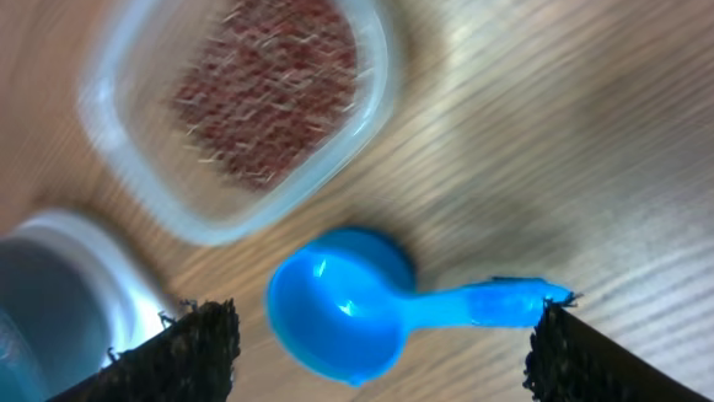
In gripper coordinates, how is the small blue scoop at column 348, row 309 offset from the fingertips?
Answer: 28 millimeters to the left; 112 millimeters down; 127 millimeters forward
